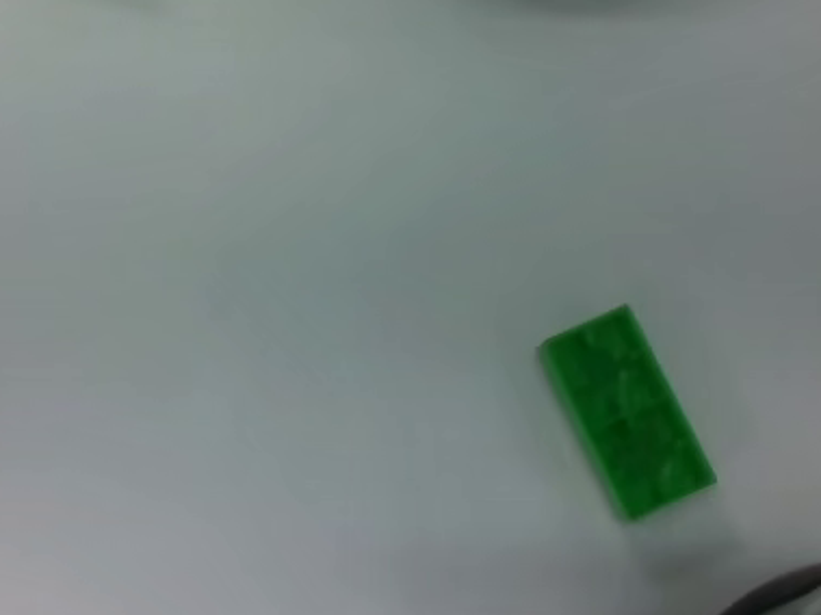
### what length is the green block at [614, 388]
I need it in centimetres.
3.1

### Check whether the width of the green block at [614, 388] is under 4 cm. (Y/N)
Y

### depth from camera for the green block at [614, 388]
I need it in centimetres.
21.3

